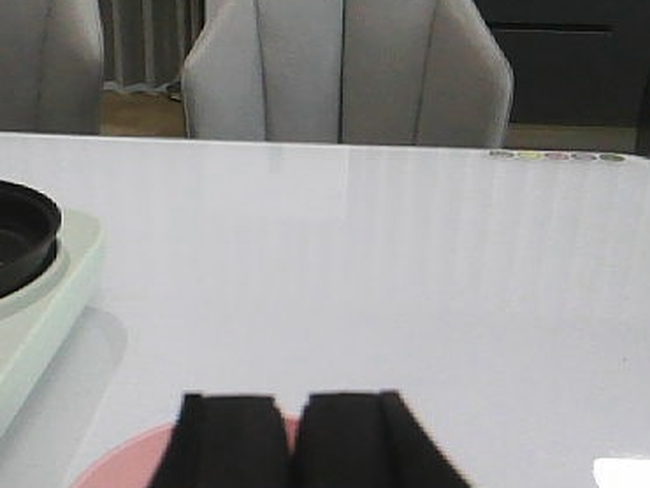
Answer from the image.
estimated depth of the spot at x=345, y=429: 10.4 centimetres
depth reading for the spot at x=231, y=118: 131.7 centimetres
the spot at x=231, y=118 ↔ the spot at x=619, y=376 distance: 90.1 centimetres
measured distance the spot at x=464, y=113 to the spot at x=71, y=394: 97.3 centimetres
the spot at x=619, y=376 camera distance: 52.0 centimetres
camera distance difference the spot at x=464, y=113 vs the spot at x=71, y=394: 86.0 centimetres
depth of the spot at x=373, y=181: 82.5 centimetres
